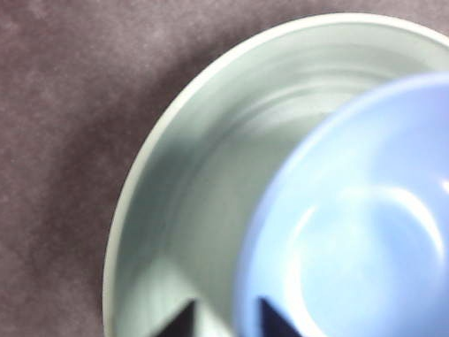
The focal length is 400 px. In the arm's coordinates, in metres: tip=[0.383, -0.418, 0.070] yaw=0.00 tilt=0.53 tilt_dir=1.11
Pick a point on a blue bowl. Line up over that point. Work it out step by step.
Blue bowl: at (375, 247)
Where the gripper would land: (232, 309)
Error right in the image ≈ 0.065 m
Error up in the image ≈ 0.019 m
Image right, in the arm's axes = (cos(yaw), sin(yaw)) = (cos(0.00), sin(0.00)) = (1.000, 0.000)
Image up, in the arm's axes = (-sin(yaw), cos(yaw)) = (0.000, 1.000)
Move = error right * image right + error up * image up = 0.065 * (1.000, 0.000) + 0.019 * (0.000, 1.000) = (0.065, 0.019) m
Goal = tip + move = (0.383, -0.418) + (0.065, 0.019) = (0.448, -0.399) m
Length of the move = sqrt(0.065^2 + 0.019^2) = 0.068 m
Already lined up (within 0.02 m)? 0.068 >= 0.02, so no
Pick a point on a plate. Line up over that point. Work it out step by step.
Plate: at (203, 167)
Where the gripper would land: (232, 309)
Error right in the image ≈ -0.003 m
Error up in the image ≈ 0.051 m
Image right, in the arm's axes = (cos(yaw), sin(yaw)) = (cos(0.00), sin(0.00)) = (1.000, 0.000)
Image up, in the arm's axes = (-sin(yaw), cos(yaw)) = (0.000, 1.000)
Move = error right * image right + error up * image up = -0.003 * (1.000, 0.000) + 0.051 * (0.000, 1.000) = (-0.003, 0.051) m
Goal = tip + move = (0.383, -0.418) + (-0.003, 0.051) = (0.380, -0.367) m
Length of the move = sqrt((-0.003)^2 + 0.051^2) = 0.051 m
Already lined up (within 0.02 m)? 0.051 >= 0.02, so no
